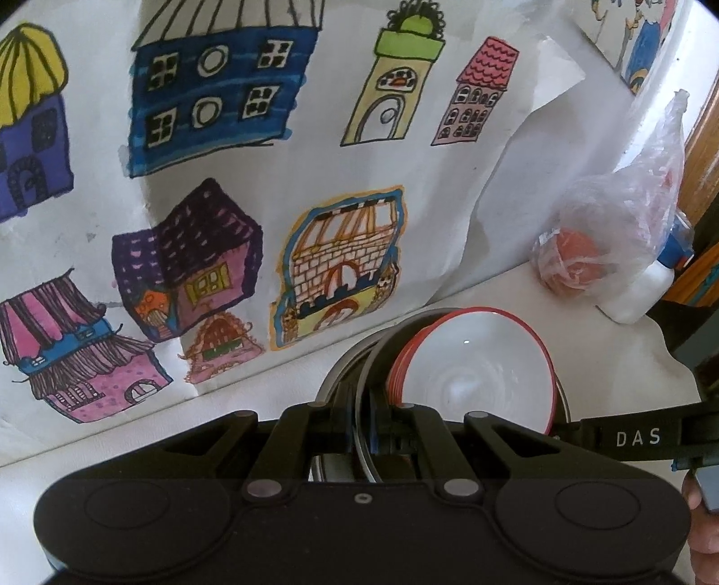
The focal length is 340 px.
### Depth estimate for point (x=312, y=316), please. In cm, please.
Approximately 18.6 cm.

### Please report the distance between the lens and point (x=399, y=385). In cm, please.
Approximately 14.1 cm.

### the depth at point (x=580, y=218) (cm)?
Approximately 27.5 cm.

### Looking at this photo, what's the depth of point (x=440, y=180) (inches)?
Approximately 6.5 in.

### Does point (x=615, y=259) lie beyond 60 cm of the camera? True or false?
False.

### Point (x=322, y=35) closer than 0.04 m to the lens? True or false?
False.

